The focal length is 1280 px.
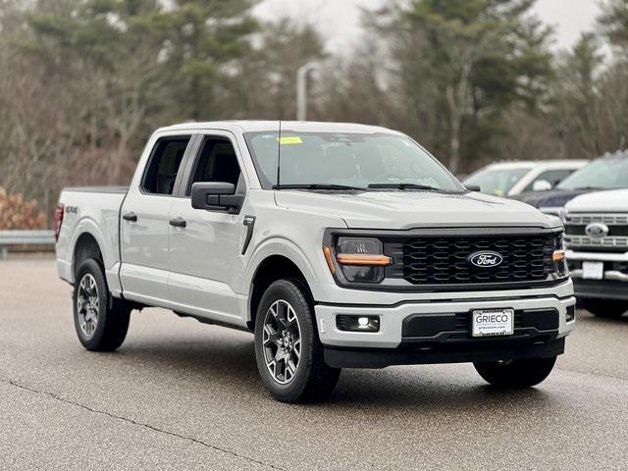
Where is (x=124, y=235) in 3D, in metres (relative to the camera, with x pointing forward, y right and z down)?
(10.67, -1.58, 0.00)

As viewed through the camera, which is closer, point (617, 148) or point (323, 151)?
point (323, 151)

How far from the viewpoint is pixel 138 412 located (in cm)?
816

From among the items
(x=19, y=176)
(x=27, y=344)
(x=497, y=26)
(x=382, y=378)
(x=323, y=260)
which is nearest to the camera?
(x=323, y=260)

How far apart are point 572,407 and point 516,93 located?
5029 centimetres

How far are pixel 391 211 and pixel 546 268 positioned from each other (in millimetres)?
1225

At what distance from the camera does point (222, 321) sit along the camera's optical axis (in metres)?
9.30

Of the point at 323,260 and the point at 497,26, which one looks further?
the point at 497,26

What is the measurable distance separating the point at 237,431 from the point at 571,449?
1.93 m

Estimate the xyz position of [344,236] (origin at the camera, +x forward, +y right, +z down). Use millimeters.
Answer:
(8031, 194, 9)

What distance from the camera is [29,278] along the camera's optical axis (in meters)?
19.8

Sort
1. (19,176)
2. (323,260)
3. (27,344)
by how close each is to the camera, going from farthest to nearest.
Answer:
(19,176) → (27,344) → (323,260)

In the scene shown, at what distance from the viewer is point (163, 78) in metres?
54.6

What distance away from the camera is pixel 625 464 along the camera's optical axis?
672cm

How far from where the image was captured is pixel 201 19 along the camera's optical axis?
5641 cm

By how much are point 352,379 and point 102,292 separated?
253 centimetres

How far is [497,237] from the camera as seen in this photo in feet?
27.0

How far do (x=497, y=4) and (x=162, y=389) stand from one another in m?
52.4

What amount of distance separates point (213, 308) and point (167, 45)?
48.9m

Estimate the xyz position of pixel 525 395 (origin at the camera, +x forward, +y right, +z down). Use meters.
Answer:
(8.89, 1.47, 1.11)

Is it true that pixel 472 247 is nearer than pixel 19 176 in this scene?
Yes

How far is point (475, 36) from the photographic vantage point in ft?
185

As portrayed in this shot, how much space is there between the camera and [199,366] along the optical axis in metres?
10.4
